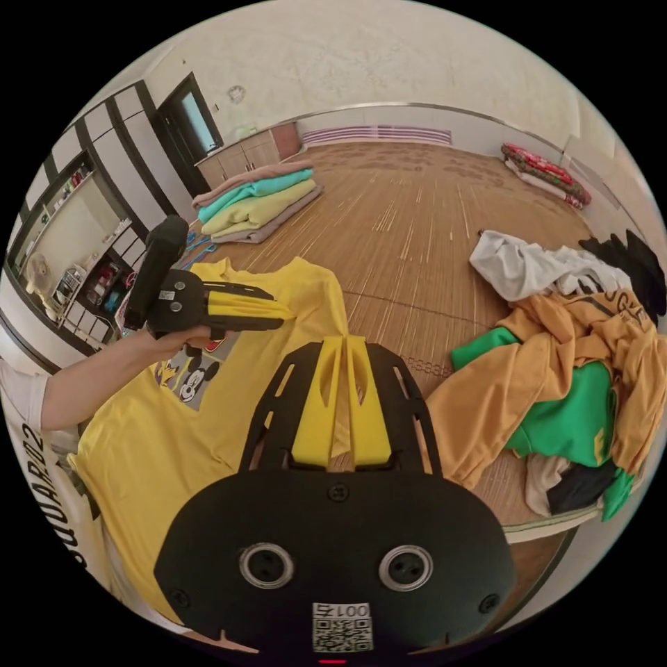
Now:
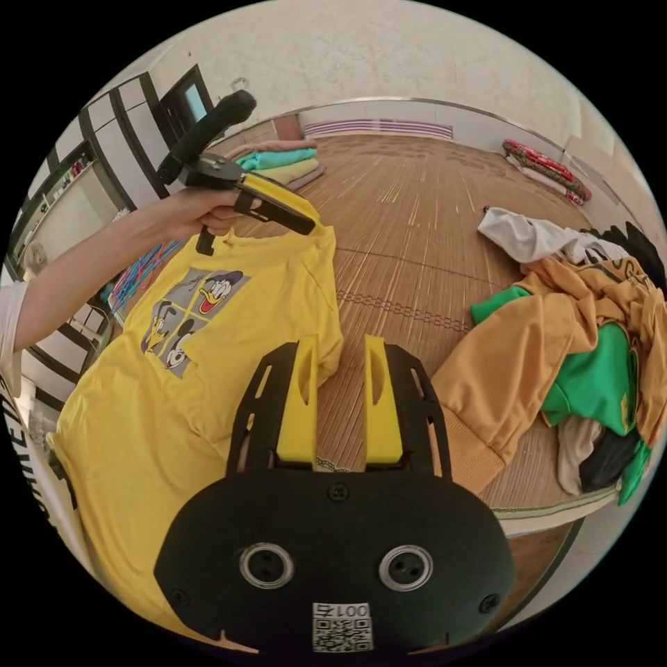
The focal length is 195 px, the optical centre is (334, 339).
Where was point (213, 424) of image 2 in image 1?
[231, 453]
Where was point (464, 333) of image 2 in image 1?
[441, 380]
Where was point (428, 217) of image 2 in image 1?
[421, 249]
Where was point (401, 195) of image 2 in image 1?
[396, 222]
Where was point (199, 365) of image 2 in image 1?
[212, 399]
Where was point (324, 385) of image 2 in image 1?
hidden
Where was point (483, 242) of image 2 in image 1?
[473, 275]
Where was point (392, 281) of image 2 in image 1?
[381, 326]
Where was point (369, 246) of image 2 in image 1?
[362, 287]
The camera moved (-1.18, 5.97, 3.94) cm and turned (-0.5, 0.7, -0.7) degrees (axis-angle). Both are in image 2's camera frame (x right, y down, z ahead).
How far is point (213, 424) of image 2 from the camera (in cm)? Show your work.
Same point in image 1: (231, 453)
Lens distortion: too large to triangulate
Depth ≈ 18.7 cm
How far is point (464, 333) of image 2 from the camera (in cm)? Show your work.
Same point in image 1: (441, 380)
Lens distortion: too large to triangulate
Depth ≈ 21.1 cm
